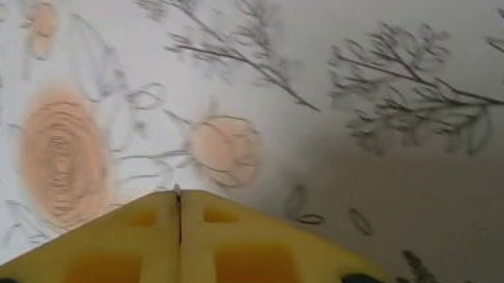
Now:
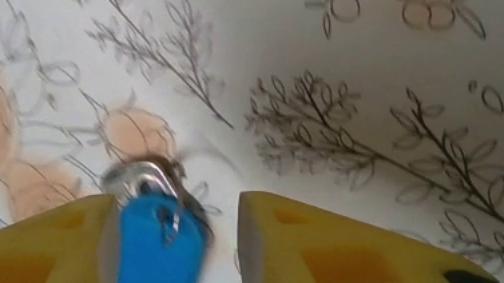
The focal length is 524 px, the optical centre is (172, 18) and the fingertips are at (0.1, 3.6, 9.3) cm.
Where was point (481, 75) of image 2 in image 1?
out of view
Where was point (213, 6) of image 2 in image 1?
out of view
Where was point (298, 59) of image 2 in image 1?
[371, 13]
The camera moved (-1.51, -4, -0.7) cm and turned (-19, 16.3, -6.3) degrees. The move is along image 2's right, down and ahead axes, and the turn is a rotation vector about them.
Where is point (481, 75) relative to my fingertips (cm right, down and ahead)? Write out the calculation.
In image 1: out of view, so can't triangulate
Estimated depth ≈ 9.4 cm
Right of the camera = (x − centre x) × depth / focal length = (481 − 172) × 9.4 / 524 = 5.5 cm
Down from the camera = (y − centre y) × depth / focal length = (75 − 18) × 9.4 / 524 = 1.0 cm
From the fingertips = (right, down, depth) − fingertips = (5.5, 1.0, 9.4) − (0.1, 3.6, 9.3) = (5.4, -2.6, 0.1) cm
If I closed now, would that point be between the fingertips? no
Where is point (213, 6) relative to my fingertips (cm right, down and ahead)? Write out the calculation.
In image 1: out of view, so can't triangulate
Estimated depth ≈ 11.2 cm
Right of the camera = (x − centre x) × depth / focal length = (213 − 172) × 11.2 / 524 = 0.9 cm
Down from the camera = (y − centre y) × depth / focal length = (6 − 18) × 11.2 / 524 = -0.3 cm
From the fingertips = (right, down, depth) − fingertips = (0.9, -0.3, 11.2) − (0.1, 3.6, 9.3) = (0.8, -3.9, 1.9) cm
If I closed now, would that point be between the fingertips? no
